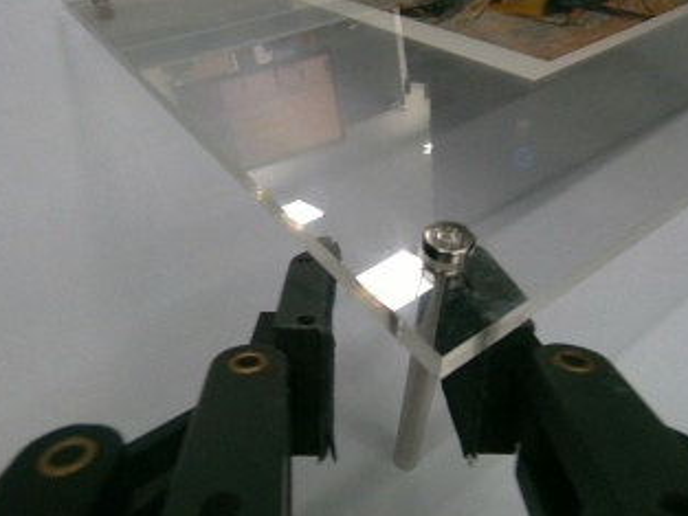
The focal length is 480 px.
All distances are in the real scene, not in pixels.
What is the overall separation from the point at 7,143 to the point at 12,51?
58 millimetres

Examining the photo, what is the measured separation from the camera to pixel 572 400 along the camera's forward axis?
0.205 feet

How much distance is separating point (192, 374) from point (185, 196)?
6.3 cm

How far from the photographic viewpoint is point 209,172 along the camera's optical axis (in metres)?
0.166

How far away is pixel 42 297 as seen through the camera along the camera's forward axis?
0.432ft

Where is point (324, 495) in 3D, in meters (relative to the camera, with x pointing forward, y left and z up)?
(0.110, 0.005, -0.055)

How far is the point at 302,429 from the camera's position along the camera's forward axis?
0.248 feet

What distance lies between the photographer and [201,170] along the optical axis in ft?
0.544

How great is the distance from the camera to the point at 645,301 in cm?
15.1

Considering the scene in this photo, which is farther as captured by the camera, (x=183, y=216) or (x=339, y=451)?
(x=183, y=216)

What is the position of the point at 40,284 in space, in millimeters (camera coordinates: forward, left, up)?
(134, 87, -8)

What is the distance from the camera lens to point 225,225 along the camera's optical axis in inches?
6.01

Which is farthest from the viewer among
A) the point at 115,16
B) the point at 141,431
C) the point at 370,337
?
the point at 115,16

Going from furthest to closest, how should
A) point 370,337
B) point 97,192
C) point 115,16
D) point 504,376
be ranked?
point 115,16 → point 97,192 → point 370,337 → point 504,376

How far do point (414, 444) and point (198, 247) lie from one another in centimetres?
8.5

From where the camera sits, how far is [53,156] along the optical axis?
0.163 metres

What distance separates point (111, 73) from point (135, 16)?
1.48 inches

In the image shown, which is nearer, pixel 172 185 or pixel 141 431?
pixel 141 431

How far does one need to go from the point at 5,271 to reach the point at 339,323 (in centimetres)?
9.8

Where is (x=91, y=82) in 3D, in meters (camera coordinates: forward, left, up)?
(0.188, 0.101, 0.070)

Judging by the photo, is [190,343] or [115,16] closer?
[190,343]

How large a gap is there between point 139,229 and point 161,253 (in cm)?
1.3

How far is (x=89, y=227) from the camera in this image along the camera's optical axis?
0.482ft
